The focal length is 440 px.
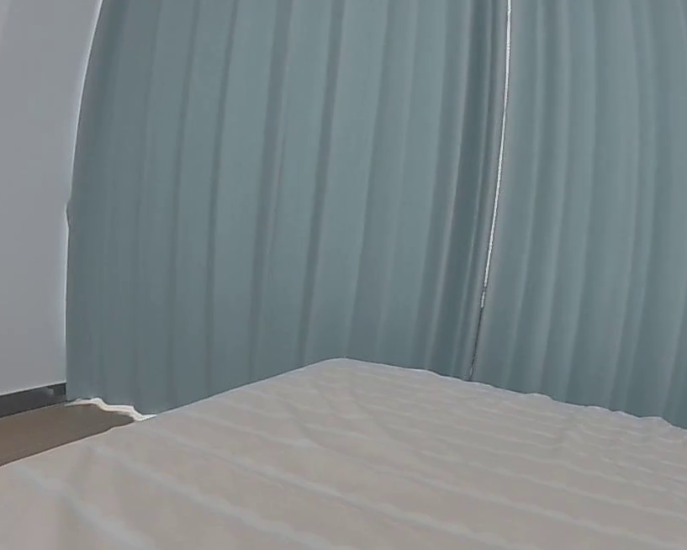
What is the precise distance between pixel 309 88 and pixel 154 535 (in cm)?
145.3

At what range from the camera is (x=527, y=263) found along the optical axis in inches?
47.53

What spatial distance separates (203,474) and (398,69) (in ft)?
4.422

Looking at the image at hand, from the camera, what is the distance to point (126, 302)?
1641 millimetres

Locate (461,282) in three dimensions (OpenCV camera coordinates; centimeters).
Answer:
(33.6, 1.5, 124.9)

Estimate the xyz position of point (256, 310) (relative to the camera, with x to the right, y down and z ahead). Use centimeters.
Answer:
(-29.1, 11.5, 146.0)

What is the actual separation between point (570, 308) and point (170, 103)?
5.111ft

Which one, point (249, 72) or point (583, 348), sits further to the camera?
point (249, 72)

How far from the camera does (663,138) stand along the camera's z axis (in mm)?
1127

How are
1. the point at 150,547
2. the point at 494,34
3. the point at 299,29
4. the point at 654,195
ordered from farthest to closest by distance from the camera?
the point at 299,29 → the point at 494,34 → the point at 654,195 → the point at 150,547

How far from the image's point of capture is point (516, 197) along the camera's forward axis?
4.049 feet

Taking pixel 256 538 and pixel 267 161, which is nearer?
pixel 256 538

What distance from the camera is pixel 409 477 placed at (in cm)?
37.8

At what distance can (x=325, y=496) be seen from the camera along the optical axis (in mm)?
318

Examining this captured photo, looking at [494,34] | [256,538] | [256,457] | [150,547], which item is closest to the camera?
[150,547]

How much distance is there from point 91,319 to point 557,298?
1.759 metres

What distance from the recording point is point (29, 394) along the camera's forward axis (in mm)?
1549

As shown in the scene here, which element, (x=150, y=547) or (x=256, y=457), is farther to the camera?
(x=256, y=457)

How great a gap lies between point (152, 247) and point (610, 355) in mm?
1586

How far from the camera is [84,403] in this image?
1716 mm

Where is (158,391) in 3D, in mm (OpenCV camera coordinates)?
(-726, 431, 1568)

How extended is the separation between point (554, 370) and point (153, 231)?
57.54 inches

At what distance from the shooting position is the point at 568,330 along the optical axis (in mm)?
1158
